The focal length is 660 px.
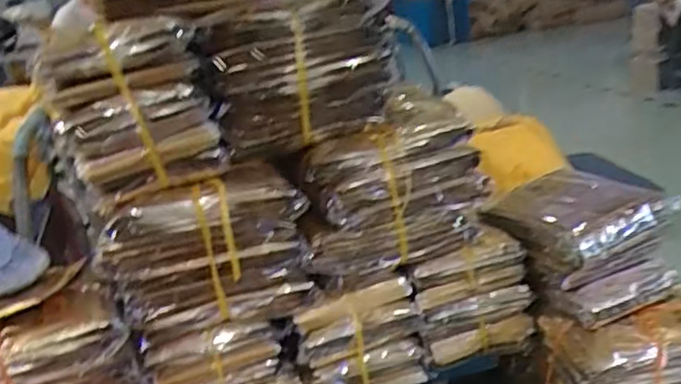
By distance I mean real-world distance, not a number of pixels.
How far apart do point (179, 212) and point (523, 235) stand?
745 millimetres

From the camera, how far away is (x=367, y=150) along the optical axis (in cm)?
127.1

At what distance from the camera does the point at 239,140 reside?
49.82 inches

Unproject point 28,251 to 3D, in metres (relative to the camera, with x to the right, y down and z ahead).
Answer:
(-0.535, 0.102, 1.130)

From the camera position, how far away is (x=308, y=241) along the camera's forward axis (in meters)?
1.247

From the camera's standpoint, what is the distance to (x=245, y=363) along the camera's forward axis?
1.298m

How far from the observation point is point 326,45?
118.2 cm

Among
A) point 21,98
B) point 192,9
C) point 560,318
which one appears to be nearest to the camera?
point 192,9

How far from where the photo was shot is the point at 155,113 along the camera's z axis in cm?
107.8

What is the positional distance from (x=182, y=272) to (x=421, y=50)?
1.516m

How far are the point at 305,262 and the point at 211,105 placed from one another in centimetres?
35.3

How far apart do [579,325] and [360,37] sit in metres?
0.755

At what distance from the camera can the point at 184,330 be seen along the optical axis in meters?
1.235

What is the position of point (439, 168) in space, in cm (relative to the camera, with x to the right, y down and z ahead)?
(19.8, -4.8, 132.0)

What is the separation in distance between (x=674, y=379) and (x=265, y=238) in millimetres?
881

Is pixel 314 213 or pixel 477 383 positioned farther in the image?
pixel 477 383

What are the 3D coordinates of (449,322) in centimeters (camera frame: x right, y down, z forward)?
(23.4, 28.0, 141.3)

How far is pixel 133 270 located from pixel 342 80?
514 mm

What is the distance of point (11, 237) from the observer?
110.5cm

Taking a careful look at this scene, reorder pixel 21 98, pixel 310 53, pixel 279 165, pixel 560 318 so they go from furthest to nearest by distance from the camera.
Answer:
pixel 21 98 > pixel 560 318 > pixel 279 165 > pixel 310 53

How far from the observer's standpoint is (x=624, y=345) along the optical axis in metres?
1.332

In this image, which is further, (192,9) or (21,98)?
(21,98)

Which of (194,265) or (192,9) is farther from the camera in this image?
(194,265)
